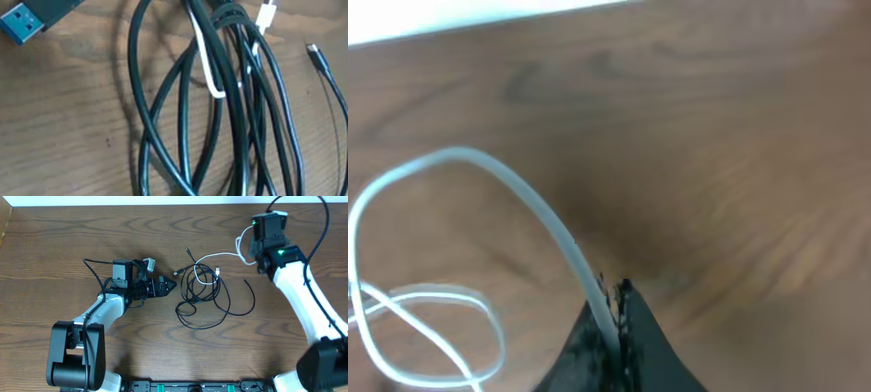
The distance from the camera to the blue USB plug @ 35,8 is 16.1 cm.
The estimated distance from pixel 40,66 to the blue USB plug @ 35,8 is 2.3 cm.
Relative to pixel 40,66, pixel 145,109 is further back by 2.5 cm.
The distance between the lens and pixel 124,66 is 20.1 cm.
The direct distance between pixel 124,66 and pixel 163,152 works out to 4.6 cm.
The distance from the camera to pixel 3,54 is 15.3 cm.
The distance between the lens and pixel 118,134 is 19.1 cm.
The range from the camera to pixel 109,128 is 18.8 cm.
